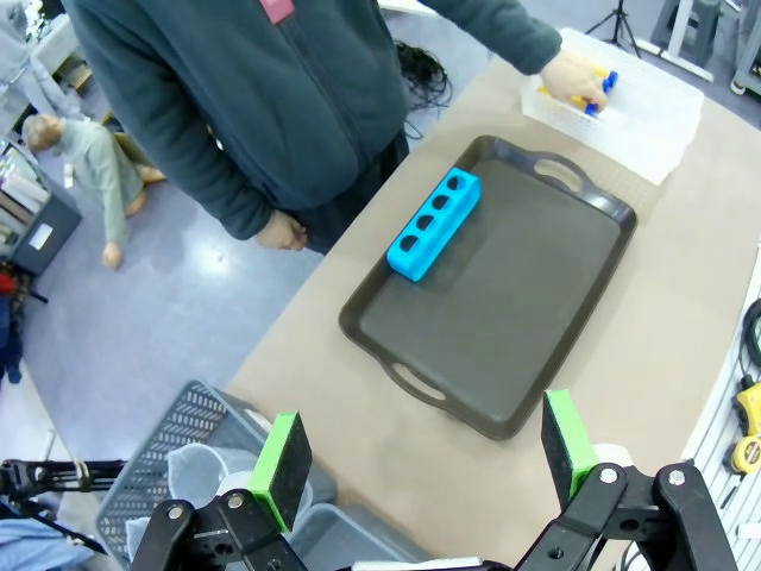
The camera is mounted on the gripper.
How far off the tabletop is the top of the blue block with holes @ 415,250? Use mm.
Roughly 63 mm.

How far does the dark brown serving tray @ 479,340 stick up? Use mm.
Roughly 17 mm.

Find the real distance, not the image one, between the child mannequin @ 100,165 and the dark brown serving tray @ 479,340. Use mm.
Roughly 2088 mm.

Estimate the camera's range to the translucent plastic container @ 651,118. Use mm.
Roughly 632 mm.

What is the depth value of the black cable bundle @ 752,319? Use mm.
Roughly 577 mm.

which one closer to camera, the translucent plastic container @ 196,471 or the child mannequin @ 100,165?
The translucent plastic container.

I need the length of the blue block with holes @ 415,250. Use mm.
Roughly 175 mm.

